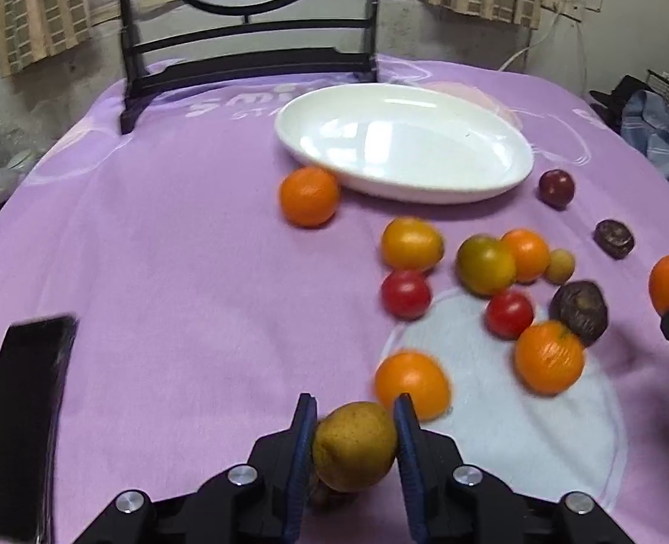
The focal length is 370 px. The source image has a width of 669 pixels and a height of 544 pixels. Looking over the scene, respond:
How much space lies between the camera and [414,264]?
232 mm

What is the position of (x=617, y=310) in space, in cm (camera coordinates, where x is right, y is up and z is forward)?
(22.4, -2.4, 23.1)

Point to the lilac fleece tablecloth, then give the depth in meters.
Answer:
(166,255), 0.256 meters

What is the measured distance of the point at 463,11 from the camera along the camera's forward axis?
2.442 ft

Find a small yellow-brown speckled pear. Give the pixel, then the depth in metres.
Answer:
(354,447), 0.094 metres

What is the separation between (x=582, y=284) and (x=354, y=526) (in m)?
0.212

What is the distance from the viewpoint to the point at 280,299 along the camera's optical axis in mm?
231

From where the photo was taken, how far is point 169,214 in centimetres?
28.9

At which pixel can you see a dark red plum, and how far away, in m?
[557, 189], 0.304 m

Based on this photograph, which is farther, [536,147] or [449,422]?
[536,147]

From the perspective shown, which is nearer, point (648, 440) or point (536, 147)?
point (648, 440)

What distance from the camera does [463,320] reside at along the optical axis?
223 mm

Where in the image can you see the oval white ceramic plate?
(504, 183)

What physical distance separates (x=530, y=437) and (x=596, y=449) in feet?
0.155

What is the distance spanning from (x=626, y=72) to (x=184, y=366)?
170.0 cm

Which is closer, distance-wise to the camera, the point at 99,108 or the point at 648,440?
the point at 648,440

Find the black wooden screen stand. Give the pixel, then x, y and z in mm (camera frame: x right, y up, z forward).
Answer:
[250, 68], at (-122, 297, 471)

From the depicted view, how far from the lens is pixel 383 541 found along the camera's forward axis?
0.135 metres

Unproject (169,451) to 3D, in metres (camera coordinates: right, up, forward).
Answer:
(-0.087, -0.089, 0.161)

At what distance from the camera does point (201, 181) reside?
1.053 feet

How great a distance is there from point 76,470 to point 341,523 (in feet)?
0.485

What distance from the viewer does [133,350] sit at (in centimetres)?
20.2
